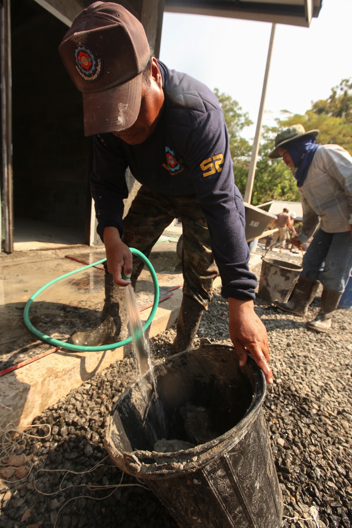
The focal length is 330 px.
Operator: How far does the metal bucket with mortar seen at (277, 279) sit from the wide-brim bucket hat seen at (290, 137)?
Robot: about 0.91m
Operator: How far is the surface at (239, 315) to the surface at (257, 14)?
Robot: about 2.76m
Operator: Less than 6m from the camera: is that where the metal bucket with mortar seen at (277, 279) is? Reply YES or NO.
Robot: YES
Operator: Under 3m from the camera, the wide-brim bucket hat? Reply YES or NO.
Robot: YES
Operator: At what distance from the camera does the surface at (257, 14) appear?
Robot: about 2.61m
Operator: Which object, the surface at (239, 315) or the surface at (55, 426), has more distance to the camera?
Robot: the surface at (55, 426)
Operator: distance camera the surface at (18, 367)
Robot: about 1.11m
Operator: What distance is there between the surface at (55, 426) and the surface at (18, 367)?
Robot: about 0.22m
